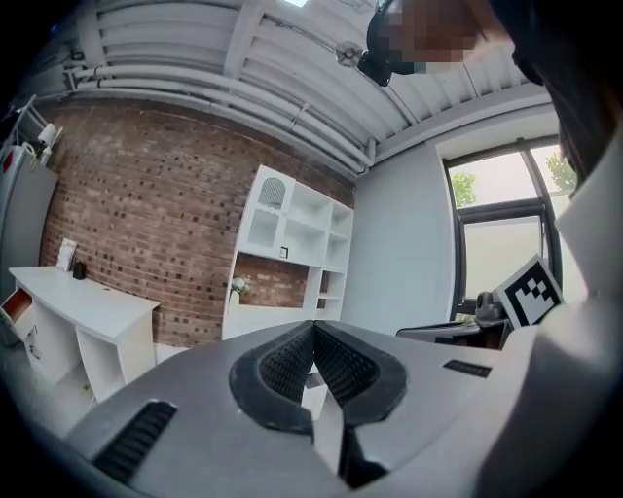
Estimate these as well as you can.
further back: point x=258, y=117 or point x=229, y=283: point x=258, y=117
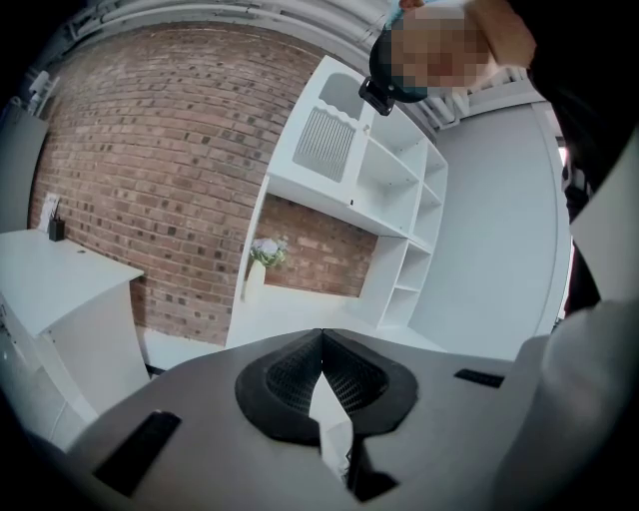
further back: point x=377, y=252 or point x=243, y=227: point x=377, y=252
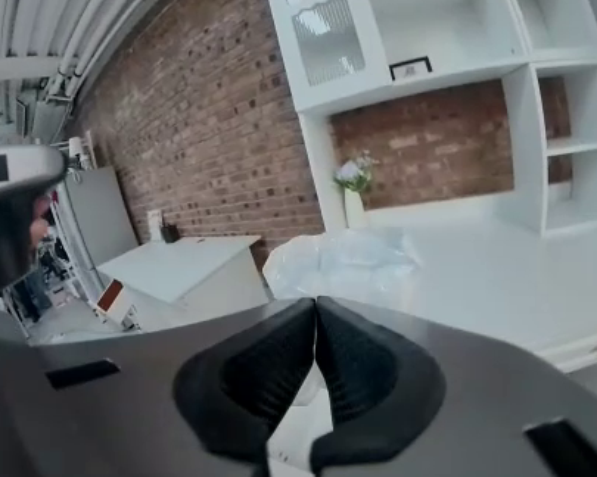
further back: point x=196, y=218 or point x=441, y=131: point x=196, y=218
